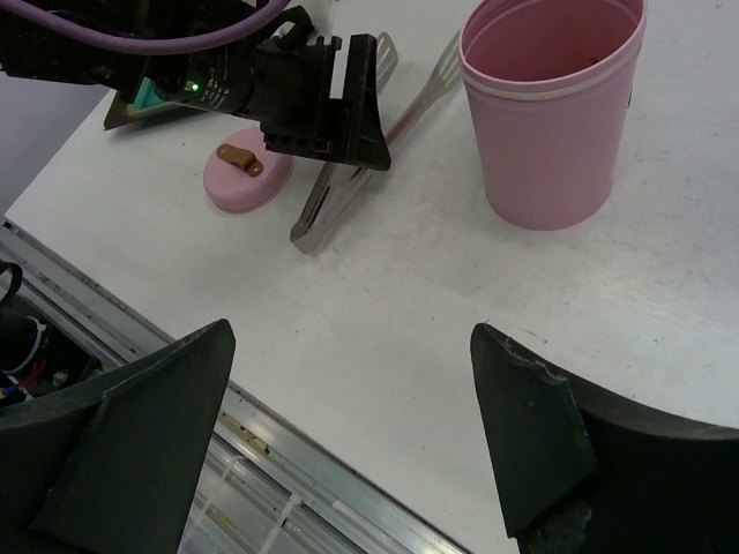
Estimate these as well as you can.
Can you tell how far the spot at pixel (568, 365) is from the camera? 32.9 centimetres
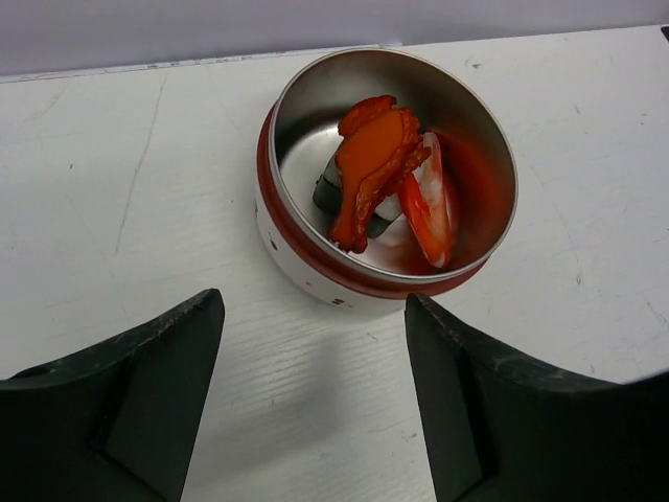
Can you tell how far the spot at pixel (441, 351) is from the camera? 10.1 centimetres
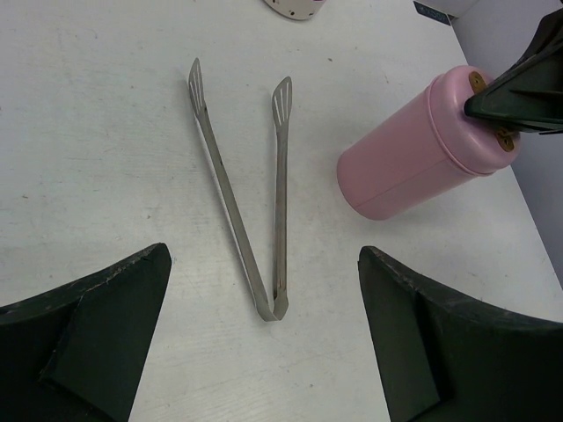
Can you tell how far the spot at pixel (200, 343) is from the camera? 29.5 centimetres
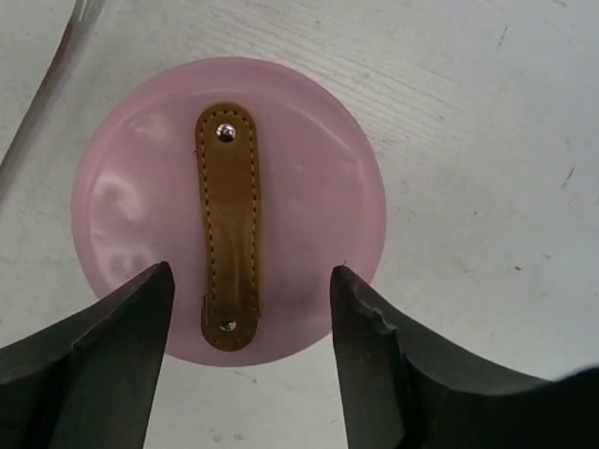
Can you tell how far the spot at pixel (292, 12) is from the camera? 30.7 centimetres
